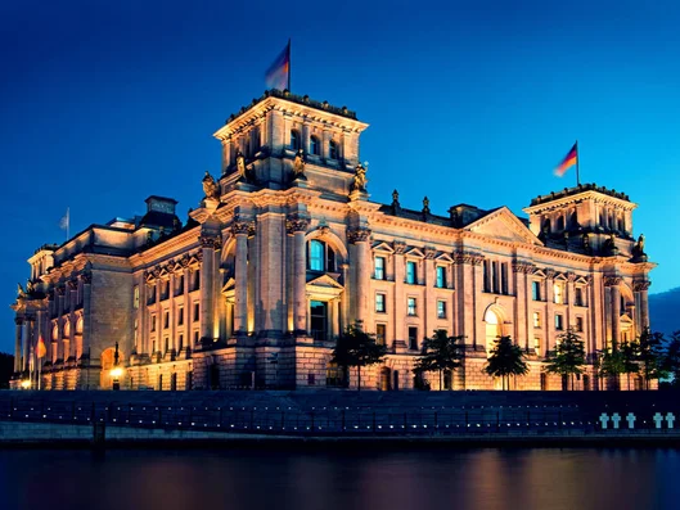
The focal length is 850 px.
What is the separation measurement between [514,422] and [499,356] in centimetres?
2469

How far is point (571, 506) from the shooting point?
2061cm

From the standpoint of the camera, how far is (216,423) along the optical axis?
4714 cm

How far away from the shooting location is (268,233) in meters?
70.0

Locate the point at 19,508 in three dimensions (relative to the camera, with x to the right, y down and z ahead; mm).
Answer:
(-7657, 6057, 20408)

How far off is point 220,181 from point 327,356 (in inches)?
773

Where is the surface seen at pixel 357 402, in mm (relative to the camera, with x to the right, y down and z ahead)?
(1210, 9944, 57341)

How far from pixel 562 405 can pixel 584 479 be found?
1368 inches

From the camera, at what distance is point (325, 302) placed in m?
73.8

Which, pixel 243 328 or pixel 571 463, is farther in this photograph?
pixel 243 328

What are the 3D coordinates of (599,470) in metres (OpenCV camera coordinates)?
(9.08, 7.55, 29.79)

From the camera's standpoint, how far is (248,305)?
70.4m

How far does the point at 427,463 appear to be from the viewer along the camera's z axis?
32743mm

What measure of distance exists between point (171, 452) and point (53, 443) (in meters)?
8.13

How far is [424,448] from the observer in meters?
40.4

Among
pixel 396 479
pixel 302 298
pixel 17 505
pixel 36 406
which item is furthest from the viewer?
pixel 302 298

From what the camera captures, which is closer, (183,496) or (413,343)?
(183,496)

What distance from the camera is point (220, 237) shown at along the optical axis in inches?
2981

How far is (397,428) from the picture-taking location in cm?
4784

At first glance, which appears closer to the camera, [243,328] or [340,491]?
[340,491]

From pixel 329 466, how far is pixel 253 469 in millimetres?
2854

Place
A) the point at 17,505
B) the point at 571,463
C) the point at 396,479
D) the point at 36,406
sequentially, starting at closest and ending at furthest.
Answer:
the point at 17,505 < the point at 396,479 < the point at 571,463 < the point at 36,406

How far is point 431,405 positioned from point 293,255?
1863 centimetres
